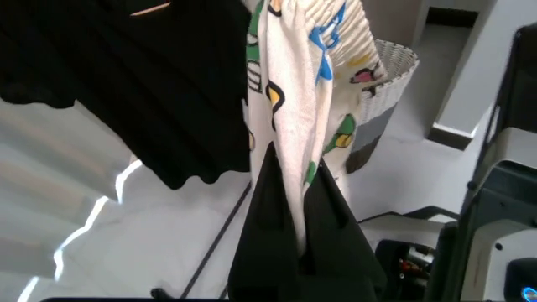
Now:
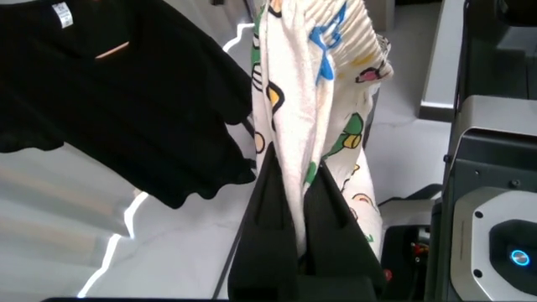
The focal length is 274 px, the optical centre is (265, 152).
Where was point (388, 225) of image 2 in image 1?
[381, 237]
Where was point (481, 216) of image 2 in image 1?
[501, 248]
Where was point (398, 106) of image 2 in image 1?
[410, 123]
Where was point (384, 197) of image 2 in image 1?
[382, 210]
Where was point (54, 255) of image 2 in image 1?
[42, 207]
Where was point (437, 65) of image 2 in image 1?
[459, 91]
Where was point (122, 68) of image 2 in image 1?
[155, 31]
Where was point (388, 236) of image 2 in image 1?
[379, 248]
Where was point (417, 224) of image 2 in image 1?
[410, 242]
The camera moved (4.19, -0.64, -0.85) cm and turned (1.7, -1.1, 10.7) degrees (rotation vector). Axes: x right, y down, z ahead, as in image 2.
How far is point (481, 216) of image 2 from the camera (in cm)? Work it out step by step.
Same point in image 1: (501, 248)
Lens distortion: small
Without the rotation = (501, 248) rotated by (-1.7, 1.1, -10.7) degrees = (527, 212)
Shift in x = 527 − 481 = 46 px
Pixels from centre = 527 − 265 = 262 px
Depth = (focal length × move right − pixels from centre × move ahead) / shift = (274 × 4.19 − 262 × (-0.85)) / 46 = (1148.06 − (-222.7)) / 46 = 1370.76 / 46 = 29.8 cm
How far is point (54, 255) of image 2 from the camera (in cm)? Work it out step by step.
Same point in image 1: (42, 207)
Lens distortion: small
Without the rotation = (42, 207) rotated by (-1.7, 1.1, -10.7) degrees = (63, 254)
Shift in x = 63 − 54 = 9 px, too small to triangulate
Depth by eye ≈ 110.9 cm
